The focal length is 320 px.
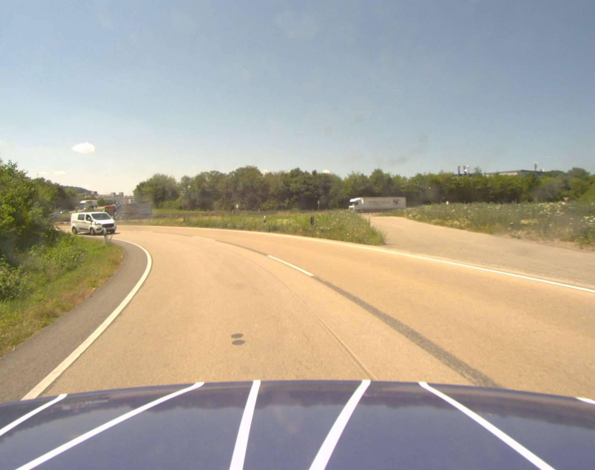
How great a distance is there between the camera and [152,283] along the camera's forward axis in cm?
810

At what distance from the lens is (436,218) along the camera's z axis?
27904mm

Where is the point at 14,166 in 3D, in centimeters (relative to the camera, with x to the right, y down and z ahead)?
(-1295, -308, 1302)

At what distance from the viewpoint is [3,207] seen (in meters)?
10.5

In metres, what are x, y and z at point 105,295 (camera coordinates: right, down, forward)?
(-4.42, 1.39, 6.96)

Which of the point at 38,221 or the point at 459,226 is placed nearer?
the point at 38,221

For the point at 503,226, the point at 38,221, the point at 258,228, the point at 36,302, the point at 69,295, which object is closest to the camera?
the point at 36,302

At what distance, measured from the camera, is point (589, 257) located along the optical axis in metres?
10.9

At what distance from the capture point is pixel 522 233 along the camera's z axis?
17489 mm

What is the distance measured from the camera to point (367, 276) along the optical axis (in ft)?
27.6

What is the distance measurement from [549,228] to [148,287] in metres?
18.0

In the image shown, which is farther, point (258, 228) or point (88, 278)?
point (258, 228)

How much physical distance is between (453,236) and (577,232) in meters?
5.76

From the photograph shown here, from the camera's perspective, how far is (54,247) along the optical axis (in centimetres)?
1207

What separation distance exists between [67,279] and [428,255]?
11.8 meters

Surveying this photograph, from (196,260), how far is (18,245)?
6909 millimetres

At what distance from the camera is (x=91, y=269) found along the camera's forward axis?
32.9 ft

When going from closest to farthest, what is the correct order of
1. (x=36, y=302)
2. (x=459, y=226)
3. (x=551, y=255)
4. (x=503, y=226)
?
1. (x=36, y=302)
2. (x=551, y=255)
3. (x=503, y=226)
4. (x=459, y=226)

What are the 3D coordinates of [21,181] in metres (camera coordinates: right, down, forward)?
(-13.14, -2.49, 13.64)

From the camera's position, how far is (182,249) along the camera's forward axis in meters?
15.1

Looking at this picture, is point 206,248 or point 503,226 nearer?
point 206,248

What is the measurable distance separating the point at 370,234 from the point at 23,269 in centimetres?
1298

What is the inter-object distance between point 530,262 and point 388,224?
2029 centimetres
